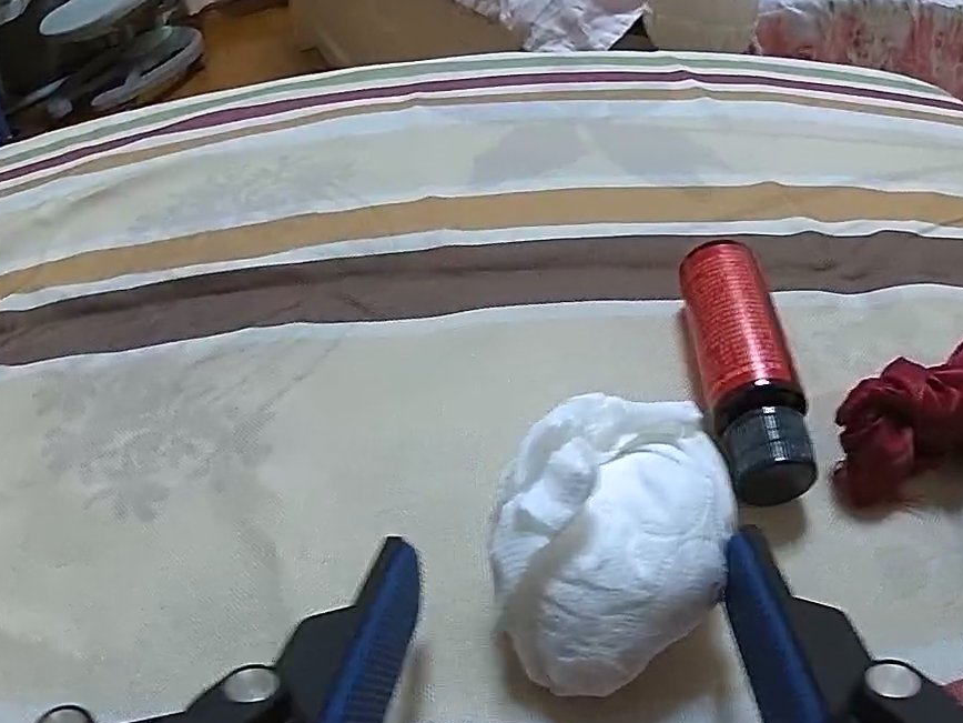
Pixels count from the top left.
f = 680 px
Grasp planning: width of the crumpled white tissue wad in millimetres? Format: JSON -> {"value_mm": 40}
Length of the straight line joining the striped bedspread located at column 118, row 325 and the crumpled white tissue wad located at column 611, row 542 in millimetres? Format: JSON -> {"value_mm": 176}
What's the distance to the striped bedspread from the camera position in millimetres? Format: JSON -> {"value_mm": 183}
